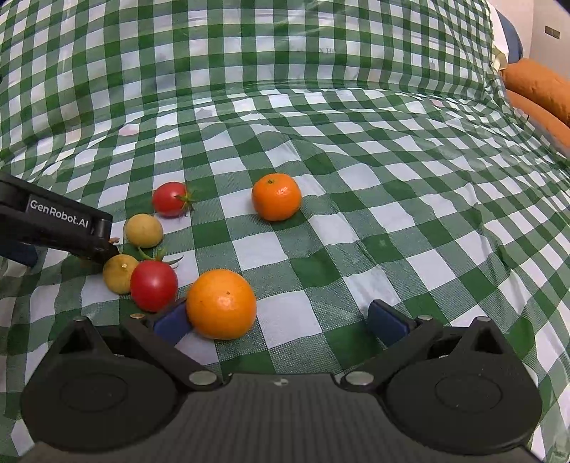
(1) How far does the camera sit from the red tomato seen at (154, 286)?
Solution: It's roughly 14.2 centimeters from the lens.
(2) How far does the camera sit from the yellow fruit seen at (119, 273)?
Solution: It's roughly 15.0 centimeters from the lens.
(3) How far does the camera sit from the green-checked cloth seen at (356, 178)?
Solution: It's roughly 24.8 centimeters from the lens.
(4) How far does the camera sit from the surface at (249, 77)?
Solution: It's roughly 42.2 centimeters from the lens.
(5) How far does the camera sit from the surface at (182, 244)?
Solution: It's roughly 19.0 centimeters from the lens.
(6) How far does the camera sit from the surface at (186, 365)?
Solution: It's roughly 6.2 centimeters from the lens.
